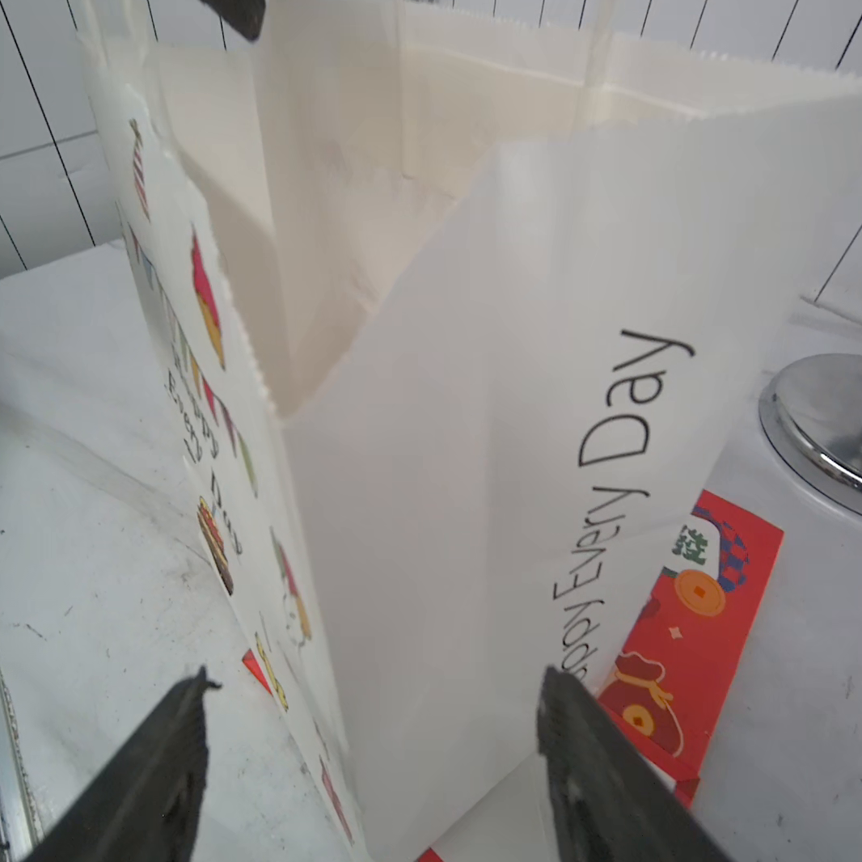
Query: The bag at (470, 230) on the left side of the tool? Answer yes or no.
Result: no
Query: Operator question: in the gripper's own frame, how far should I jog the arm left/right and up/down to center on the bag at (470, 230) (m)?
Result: right 0.014 metres, up 0.072 metres
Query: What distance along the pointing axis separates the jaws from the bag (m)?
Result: 0.020 metres
